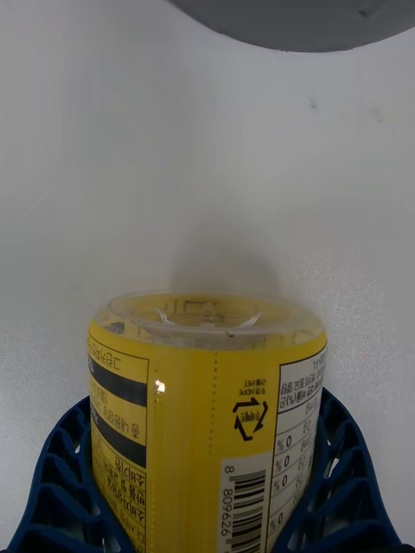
- please estimate depth for the point at (41, 40)
- It's roughly 11.9 centimeters from the lens.
- Depth of the point at (60, 203) from the viewer?
- 12.5 centimeters or so.
- How far is the point at (373, 375) from me, looking through this camera?
- Its depth is about 12.5 centimeters.
- Quick one: depth of the point at (216, 293)?
- 12.4 centimeters, roughly.
- Say the depth of the point at (268, 100).
- 11.8 centimeters or so.
- Tell me the distance from the viewpoint to the point at (223, 21).
- Its depth is about 11.0 centimeters.
